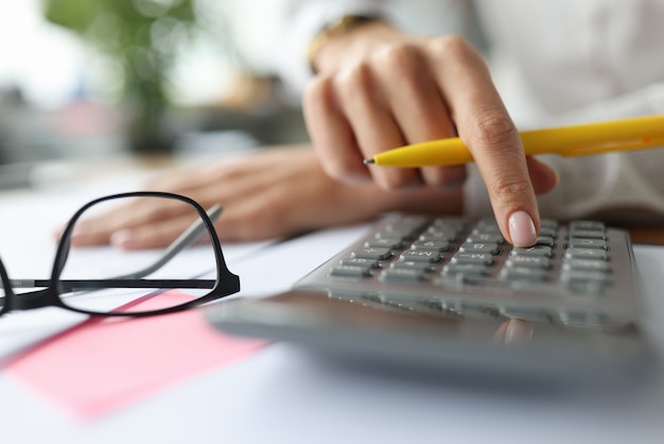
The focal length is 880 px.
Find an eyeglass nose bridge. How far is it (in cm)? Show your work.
Position in the image: (30, 297)
Edge pixels: (5, 296), (59, 300)
Apparent span = sqrt((59 - 5)**2 + (300 - 296)**2) = 54 px
Actual span ~ 1.8 cm
Distance = focal length * actual span / apparent span = 880 * 1.8 / 54 = 29.3 cm
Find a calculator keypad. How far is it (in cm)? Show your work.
Position in the image: (487, 269)
Edge pixels: (299, 282), (630, 275)
Apparent span = sqrt((630 - 299)**2 + (282 - 275)**2) = 331 px
Actual span ~ 10.2 cm
Distance = focal length * actual span / apparent span = 880 * 10.2 / 331 = 27.1 cm
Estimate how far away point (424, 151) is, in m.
0.335
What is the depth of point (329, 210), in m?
0.413
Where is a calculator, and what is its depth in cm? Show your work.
Position in the image: (467, 303)
Edge pixels: (212, 306), (642, 303)
Apparent span = sqrt((642 - 212)**2 + (306 - 303)**2) = 430 px
Actual span ~ 12.2 cm
Distance = focal length * actual span / apparent span = 880 * 12.2 / 430 = 25.0 cm
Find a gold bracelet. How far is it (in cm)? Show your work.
Position in the image: (332, 33)
Edge pixels: (307, 54), (369, 16)
Apparent span = sqrt((369 - 307)**2 + (54 - 16)**2) = 73 px
Actual span ~ 4.2 cm
Distance = focal length * actual span / apparent span = 880 * 4.2 / 73 = 50.6 cm
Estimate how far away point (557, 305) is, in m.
0.244
